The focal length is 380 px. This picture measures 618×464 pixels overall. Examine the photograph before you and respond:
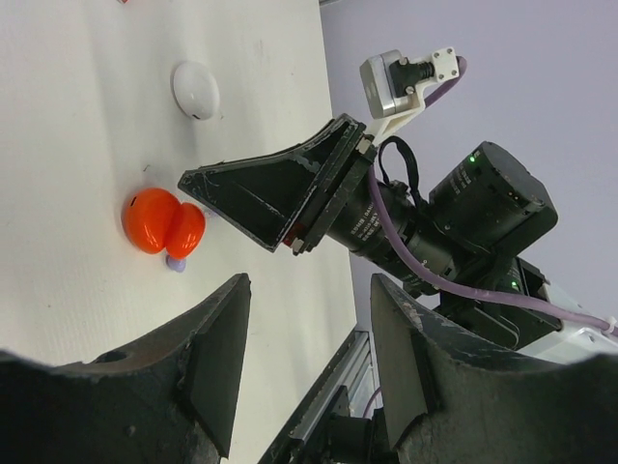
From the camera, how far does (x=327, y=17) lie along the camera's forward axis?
2.553 feet

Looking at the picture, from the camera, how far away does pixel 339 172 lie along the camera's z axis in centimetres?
24.4

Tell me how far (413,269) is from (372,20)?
2.225ft

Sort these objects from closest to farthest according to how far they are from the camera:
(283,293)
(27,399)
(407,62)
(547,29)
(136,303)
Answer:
(27,399) → (407,62) → (136,303) → (283,293) → (547,29)

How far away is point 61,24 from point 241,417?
0.354 metres

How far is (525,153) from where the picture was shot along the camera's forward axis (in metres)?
0.685

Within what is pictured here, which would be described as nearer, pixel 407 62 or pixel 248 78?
pixel 407 62

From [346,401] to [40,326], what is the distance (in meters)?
0.530

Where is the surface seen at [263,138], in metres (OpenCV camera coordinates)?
(-0.064, -0.113, 0.462)

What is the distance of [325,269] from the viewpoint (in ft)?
2.075

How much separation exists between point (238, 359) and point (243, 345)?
0.037 feet

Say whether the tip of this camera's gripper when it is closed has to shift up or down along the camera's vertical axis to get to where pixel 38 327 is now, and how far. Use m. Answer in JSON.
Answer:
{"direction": "down", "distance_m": 0.033}

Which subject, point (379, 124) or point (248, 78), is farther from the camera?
point (248, 78)

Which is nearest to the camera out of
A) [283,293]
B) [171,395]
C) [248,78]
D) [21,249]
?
[171,395]

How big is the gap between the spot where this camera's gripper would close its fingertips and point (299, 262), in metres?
0.387

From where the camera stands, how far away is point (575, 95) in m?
0.648

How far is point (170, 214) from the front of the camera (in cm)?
26.6

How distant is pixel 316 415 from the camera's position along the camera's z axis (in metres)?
0.524

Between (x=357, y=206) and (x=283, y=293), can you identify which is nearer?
(x=357, y=206)

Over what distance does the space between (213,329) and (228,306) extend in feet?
0.051

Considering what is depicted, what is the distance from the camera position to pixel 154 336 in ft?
0.283

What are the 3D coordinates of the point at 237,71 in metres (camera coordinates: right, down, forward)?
(-0.087, -0.178, 0.418)

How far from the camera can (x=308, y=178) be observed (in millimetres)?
243

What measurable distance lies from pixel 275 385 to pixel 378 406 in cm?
49.1

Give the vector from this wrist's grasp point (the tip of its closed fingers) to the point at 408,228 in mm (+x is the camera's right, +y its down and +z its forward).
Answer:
(68, -21, 112)

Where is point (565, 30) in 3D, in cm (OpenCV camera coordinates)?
(43.0, -34.5, 64.0)

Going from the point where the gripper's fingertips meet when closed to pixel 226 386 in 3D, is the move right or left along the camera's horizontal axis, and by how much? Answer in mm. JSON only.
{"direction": "left", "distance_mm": 22}
